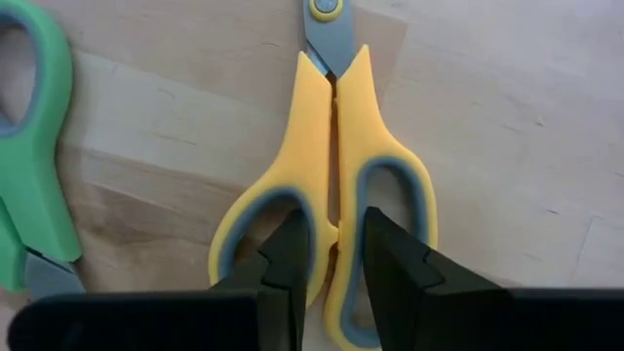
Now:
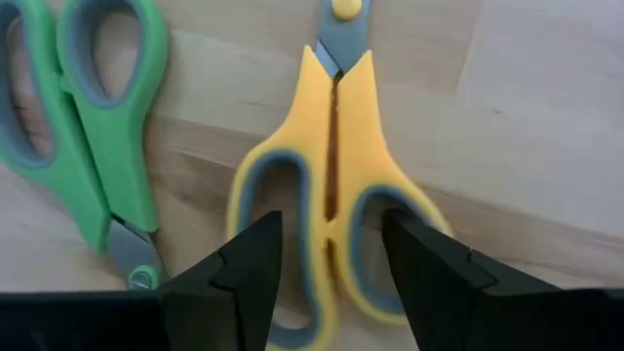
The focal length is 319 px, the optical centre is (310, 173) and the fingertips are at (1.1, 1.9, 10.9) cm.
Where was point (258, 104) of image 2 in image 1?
[176, 139]
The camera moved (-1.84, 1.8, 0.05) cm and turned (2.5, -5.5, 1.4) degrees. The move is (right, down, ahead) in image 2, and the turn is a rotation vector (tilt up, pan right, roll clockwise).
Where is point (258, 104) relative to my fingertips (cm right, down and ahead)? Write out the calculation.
Match in image 1: (176, 139)
Lens distortion: small
With the camera's turn undone = (176, 139) rotated by (-2.5, 5.5, -1.4) degrees = (211, 157)
Shift in y = 157 - 104 = 53 px
Pixels from centre = 157 - 173 = -16 px
Depth = (focal length × move down - pixels from centre × move ahead) / shift = (319 × 1.8 - (-16) × 0.05) / 53 = (574.2 - (-0.8)) / 53 = 575 / 53 = 10.8 cm
Right of the camera = (x - centre x) × depth / focal length = (258 - 310) × 10.8 / 319 = -1.8 cm
Down from the camera = (y - centre y) × depth / focal length = (104 - 173) × 10.8 / 319 = -2.3 cm
From the fingertips = (right, down, depth) - fingertips = (-1.8, -2.3, 10.8) - (1.1, 1.9, 10.9) = (-2.9, -4.2, -0.1) cm
Between the fingers? no
